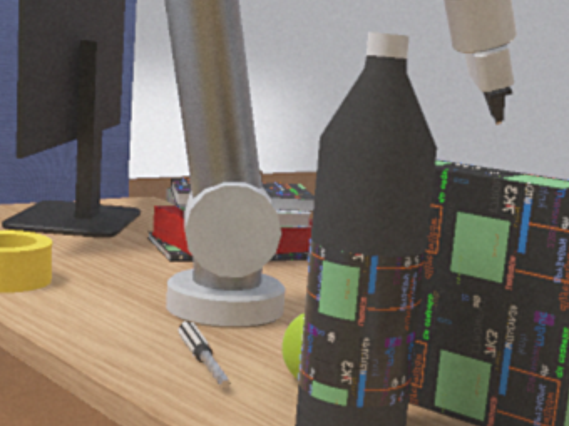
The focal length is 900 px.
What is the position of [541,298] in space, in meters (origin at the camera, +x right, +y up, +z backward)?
(0.201, -0.067, -0.692)

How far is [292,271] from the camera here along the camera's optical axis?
1.217 m

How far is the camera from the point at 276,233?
3.099 ft

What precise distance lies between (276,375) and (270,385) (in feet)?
0.088

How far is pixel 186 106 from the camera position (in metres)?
0.942

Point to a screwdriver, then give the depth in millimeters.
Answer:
[203,351], 833 millimeters

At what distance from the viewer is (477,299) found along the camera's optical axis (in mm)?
726

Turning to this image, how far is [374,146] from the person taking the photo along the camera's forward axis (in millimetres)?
625

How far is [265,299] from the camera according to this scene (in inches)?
37.73

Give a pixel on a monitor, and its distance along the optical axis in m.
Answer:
[62,54], 1.281 m

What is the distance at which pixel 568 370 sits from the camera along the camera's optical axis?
2.244 feet

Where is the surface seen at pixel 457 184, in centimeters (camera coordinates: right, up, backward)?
(14.1, 2.3, -72.7)

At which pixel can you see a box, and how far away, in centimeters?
(512, 301), 70.7 centimeters

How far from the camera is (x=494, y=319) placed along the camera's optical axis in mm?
718

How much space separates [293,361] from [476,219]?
20.3cm
